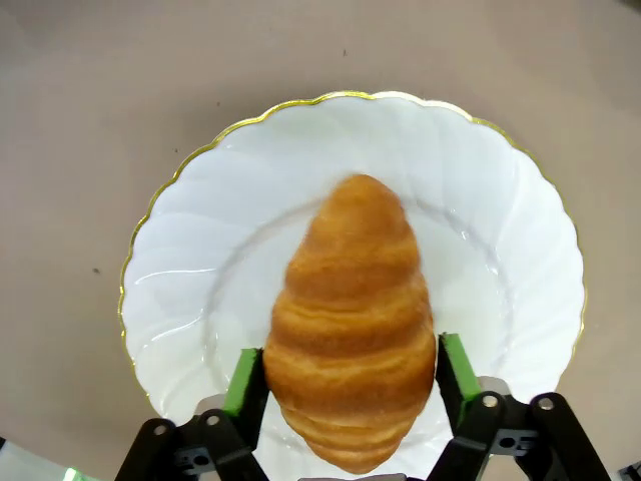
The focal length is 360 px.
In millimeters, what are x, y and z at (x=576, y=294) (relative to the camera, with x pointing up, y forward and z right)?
(-23, 144, 123)

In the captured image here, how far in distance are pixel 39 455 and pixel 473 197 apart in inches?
15.10

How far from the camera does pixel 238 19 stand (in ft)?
0.399

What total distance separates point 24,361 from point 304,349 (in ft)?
0.669

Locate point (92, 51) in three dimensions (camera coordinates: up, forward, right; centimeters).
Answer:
(8.6, 12.3, -10.1)

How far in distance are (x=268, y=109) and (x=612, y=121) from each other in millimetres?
163

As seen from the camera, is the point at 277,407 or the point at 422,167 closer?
the point at 422,167

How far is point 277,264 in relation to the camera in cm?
14.6

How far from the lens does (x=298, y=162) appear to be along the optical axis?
0.130m

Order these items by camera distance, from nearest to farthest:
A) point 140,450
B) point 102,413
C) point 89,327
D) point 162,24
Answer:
point 140,450, point 162,24, point 89,327, point 102,413

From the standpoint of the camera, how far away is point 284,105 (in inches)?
4.75

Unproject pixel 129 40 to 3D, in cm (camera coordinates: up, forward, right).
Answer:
(8.7, 12.2, -8.1)

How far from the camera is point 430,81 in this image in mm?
129

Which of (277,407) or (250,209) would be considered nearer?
(250,209)

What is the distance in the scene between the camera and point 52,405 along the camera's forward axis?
188 millimetres

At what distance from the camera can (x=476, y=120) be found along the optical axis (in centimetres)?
12.1

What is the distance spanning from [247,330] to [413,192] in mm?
92

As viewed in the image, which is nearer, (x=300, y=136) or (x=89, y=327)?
(x=300, y=136)

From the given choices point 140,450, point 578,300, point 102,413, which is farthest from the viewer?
point 102,413

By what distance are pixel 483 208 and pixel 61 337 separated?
0.746ft

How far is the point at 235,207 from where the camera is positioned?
5.35 inches

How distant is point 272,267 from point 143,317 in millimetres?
65

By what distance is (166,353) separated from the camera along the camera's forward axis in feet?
0.515
